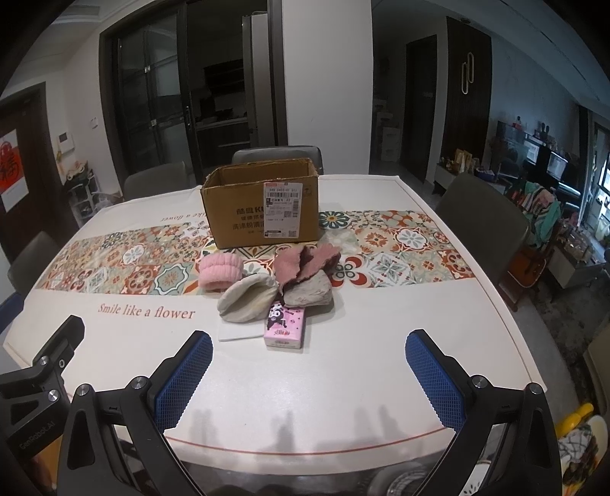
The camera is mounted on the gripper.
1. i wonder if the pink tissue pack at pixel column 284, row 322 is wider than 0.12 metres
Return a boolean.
false
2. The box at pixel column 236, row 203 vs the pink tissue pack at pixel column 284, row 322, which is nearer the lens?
the pink tissue pack
